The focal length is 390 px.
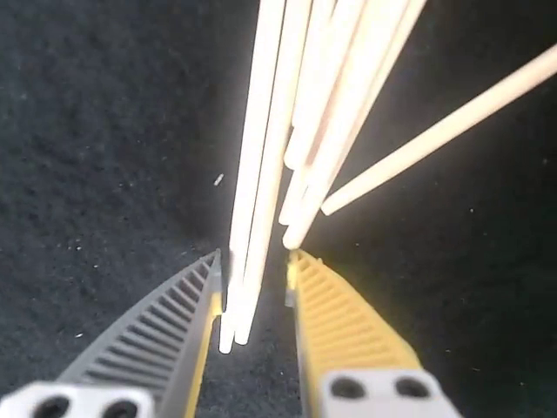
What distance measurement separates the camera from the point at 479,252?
121 mm

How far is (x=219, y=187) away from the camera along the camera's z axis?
116 mm

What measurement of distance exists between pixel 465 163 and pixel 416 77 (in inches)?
1.11

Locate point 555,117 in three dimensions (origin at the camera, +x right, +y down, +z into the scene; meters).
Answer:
(0.077, -0.023, 0.107)

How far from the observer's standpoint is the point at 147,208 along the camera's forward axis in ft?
0.388

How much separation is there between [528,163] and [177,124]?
0.099 metres

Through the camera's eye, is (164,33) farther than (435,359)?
No

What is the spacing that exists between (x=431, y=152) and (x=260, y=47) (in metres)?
0.055

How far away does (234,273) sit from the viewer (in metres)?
0.124

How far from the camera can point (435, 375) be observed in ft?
0.450

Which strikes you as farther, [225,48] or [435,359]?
[435,359]

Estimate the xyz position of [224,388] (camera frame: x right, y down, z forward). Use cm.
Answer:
(-1.6, 6.6, 14.3)

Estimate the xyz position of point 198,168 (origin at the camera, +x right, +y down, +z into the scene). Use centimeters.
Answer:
(-2.0, -1.0, 11.4)

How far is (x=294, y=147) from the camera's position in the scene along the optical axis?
111mm

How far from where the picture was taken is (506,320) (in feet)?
0.423

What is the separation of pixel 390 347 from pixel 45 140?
4.17 inches

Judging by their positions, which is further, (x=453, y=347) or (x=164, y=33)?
(x=453, y=347)

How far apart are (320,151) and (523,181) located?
58 mm

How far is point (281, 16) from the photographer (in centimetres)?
10.1

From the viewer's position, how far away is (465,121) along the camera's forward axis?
0.356 feet

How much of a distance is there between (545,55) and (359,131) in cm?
5.0
